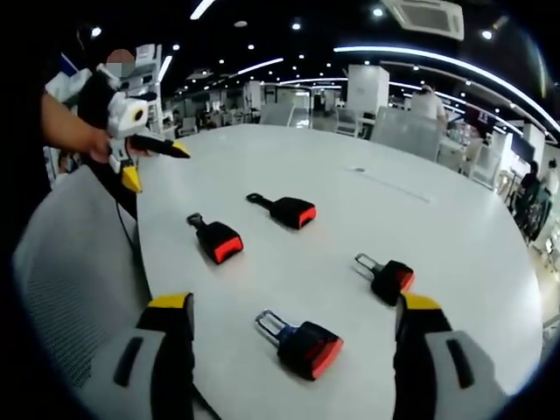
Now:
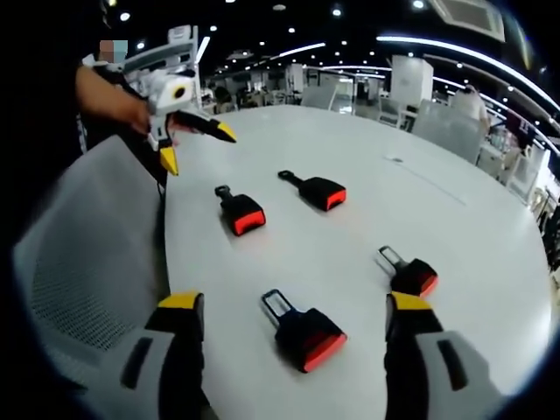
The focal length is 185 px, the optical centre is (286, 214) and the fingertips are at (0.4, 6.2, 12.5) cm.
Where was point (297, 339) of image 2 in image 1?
[299, 351]
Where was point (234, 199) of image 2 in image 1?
[208, 228]
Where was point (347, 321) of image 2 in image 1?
[339, 327]
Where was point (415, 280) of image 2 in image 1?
[393, 280]
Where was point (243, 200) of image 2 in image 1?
[218, 228]
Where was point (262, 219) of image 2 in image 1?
[240, 244]
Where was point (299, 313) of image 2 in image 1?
[294, 328]
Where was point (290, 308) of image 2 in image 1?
[285, 325]
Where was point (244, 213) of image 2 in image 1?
[221, 240]
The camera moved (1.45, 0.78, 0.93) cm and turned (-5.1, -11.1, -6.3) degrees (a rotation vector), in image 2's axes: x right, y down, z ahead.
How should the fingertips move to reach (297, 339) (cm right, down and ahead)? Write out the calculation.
In image 1: (299, 351)
Lens distortion: too large to triangulate
Depth ≈ 12.0 cm
Right of the camera ≈ 0.9 cm
Down from the camera ≈ 9.7 cm
Offset = (right, down, depth) - fingertips = (0.9, 9.7, 12.0) - (0.4, 6.2, 12.5) = (0.5, 3.5, -0.5) cm
Is that point where the fingertips would close? no
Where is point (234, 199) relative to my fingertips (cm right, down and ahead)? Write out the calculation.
In image 1: (208, 228)
Lens distortion: too large to triangulate
Depth ≈ 27.1 cm
Right of the camera ≈ -7.9 cm
Down from the camera ≈ -2.2 cm
Offset = (right, down, depth) - fingertips = (-7.9, -2.2, 27.1) - (0.4, 6.2, 12.5) = (-8.3, -8.4, 14.6) cm
Is that point where the fingertips would close? no
